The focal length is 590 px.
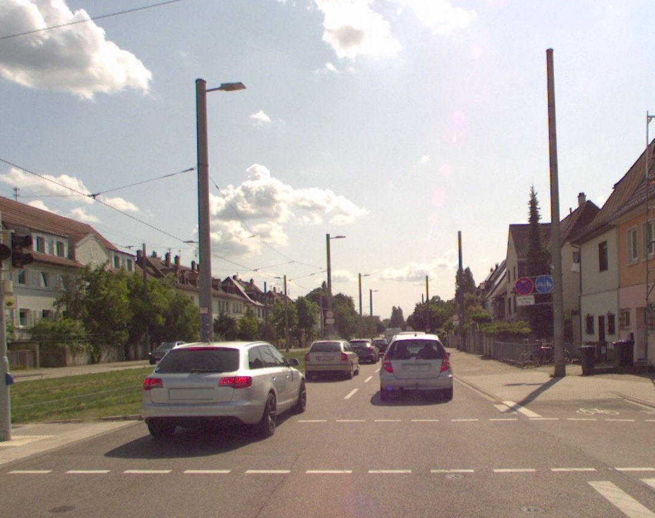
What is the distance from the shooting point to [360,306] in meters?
67.2

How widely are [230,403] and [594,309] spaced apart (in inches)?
962

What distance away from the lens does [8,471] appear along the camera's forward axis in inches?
287

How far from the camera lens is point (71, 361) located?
45.5 m

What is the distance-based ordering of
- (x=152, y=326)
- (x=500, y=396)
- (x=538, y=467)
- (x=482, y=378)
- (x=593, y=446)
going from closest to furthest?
(x=538, y=467), (x=593, y=446), (x=500, y=396), (x=482, y=378), (x=152, y=326)

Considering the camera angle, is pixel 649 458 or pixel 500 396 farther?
pixel 500 396

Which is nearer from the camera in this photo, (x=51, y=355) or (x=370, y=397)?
(x=370, y=397)

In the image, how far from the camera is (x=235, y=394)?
813 cm

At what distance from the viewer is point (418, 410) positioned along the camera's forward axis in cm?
1164

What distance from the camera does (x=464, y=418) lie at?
33.5ft

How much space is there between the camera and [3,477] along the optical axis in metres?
6.96

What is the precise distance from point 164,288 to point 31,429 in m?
54.2

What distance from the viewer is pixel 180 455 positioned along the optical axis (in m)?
7.84

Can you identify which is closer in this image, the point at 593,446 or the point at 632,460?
the point at 632,460

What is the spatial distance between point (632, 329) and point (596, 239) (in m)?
6.44

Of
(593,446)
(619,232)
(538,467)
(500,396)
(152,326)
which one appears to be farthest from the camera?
(152,326)

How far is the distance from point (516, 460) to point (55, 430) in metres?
7.80

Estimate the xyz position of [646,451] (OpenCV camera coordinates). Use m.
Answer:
(4.16, 2.45, 6.93)

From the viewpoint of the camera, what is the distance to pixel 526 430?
8.71 metres

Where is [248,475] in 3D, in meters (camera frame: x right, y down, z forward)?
(-0.86, 2.41, 6.54)

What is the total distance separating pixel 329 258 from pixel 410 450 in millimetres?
34779

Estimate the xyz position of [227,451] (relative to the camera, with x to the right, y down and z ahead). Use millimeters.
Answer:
(-1323, 2600, 8002)

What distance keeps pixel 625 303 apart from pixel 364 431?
62.1 ft
